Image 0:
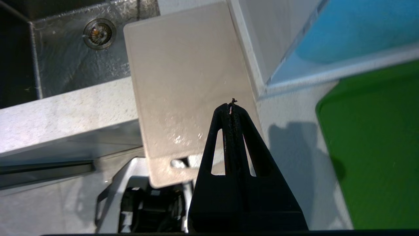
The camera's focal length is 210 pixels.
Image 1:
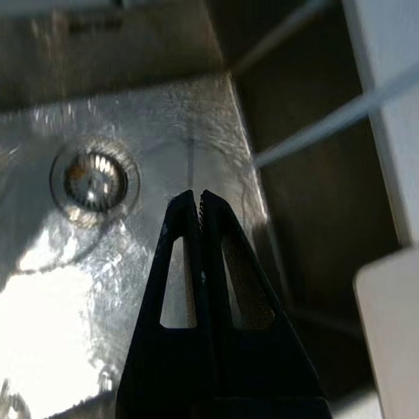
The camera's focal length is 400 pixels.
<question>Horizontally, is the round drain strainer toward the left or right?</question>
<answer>Left.</answer>
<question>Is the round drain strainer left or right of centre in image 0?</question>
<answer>Left.</answer>
